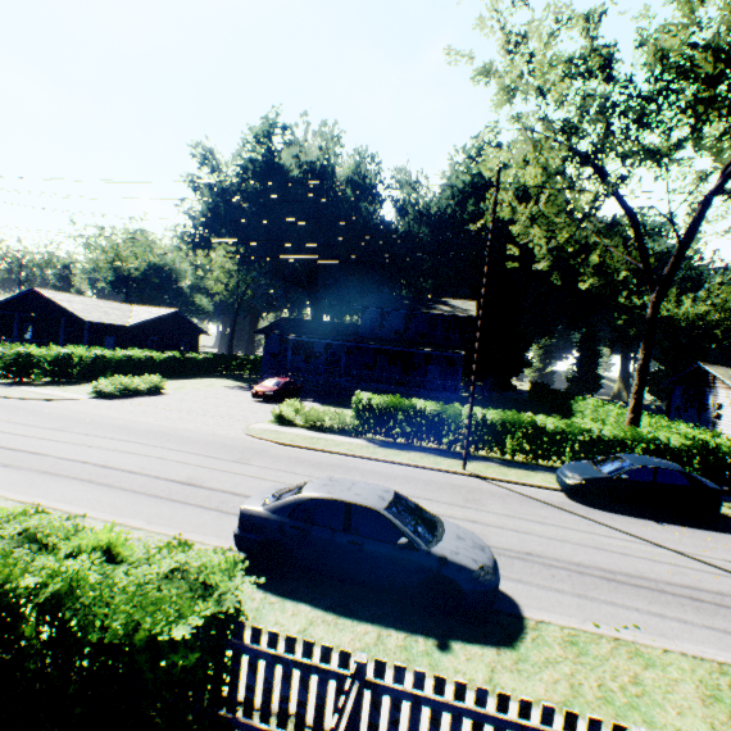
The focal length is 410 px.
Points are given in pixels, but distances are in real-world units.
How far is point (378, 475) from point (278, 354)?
1164 inches

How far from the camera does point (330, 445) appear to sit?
708 inches

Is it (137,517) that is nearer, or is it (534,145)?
(137,517)

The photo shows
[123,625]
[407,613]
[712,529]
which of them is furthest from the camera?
[712,529]

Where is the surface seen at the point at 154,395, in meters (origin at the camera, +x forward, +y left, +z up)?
(27.33, 13.85, -1.98)

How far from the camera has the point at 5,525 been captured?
5.08 metres

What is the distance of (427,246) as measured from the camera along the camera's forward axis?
6075 centimetres

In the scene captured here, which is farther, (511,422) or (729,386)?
(729,386)

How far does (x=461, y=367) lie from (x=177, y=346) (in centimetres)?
3143

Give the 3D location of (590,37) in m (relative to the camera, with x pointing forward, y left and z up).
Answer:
(14.95, -8.28, 12.03)

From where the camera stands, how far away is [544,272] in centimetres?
5401

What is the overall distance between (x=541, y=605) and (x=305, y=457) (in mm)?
10277

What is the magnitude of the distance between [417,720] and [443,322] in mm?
40928

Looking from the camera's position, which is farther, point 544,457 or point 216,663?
point 544,457

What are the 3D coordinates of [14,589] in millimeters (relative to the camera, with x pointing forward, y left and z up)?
(4214, 3536, -2259)

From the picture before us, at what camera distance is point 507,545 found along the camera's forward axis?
9889mm

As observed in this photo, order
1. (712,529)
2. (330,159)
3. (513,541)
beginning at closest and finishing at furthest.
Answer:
(513,541) < (712,529) < (330,159)

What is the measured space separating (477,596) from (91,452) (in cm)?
1315

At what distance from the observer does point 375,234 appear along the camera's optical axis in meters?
50.3

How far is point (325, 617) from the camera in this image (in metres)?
6.41

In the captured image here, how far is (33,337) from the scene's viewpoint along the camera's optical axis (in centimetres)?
4265

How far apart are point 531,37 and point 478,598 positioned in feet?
65.8

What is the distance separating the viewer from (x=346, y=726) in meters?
3.58
